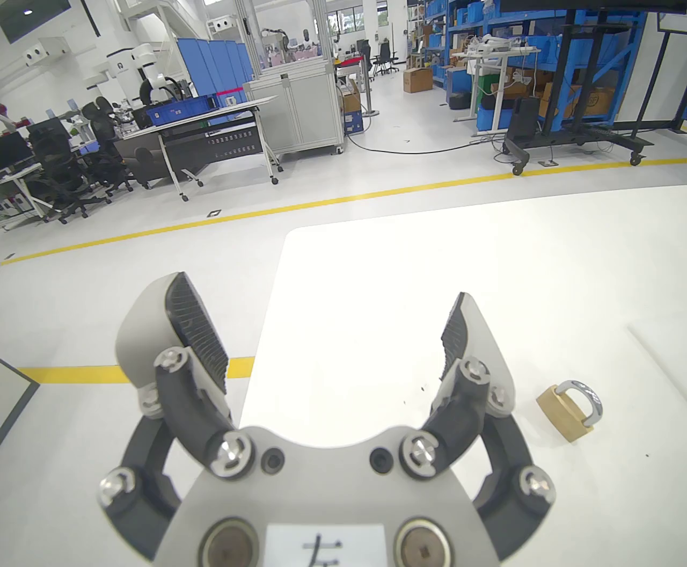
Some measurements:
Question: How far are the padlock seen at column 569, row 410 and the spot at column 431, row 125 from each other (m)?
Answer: About 3.78 m.

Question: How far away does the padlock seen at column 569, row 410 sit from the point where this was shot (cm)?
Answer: About 21 cm.

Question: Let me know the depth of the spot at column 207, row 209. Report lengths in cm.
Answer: About 250 cm.

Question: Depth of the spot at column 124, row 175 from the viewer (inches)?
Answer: About 137 in.

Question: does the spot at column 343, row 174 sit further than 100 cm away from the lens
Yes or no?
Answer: Yes.

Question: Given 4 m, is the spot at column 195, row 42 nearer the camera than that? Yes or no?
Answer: Yes.

